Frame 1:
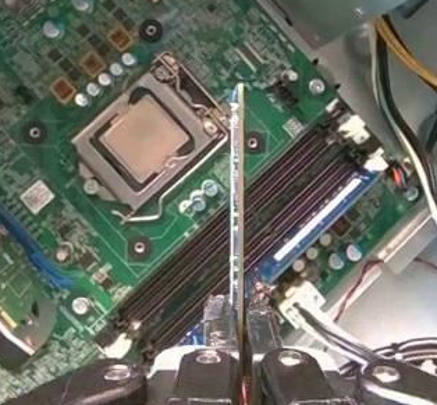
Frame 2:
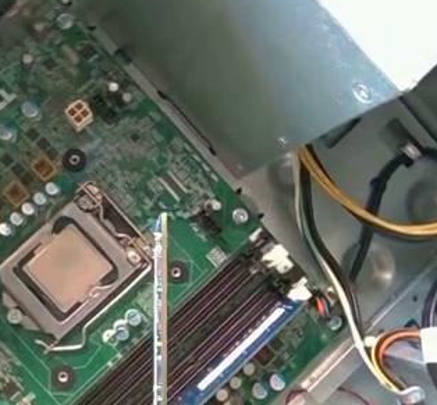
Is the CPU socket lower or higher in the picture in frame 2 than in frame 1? lower
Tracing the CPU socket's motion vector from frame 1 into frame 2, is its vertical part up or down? down
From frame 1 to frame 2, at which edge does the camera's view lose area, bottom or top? bottom
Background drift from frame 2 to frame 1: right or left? right
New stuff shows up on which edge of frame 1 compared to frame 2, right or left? left
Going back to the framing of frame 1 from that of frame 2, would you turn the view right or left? left
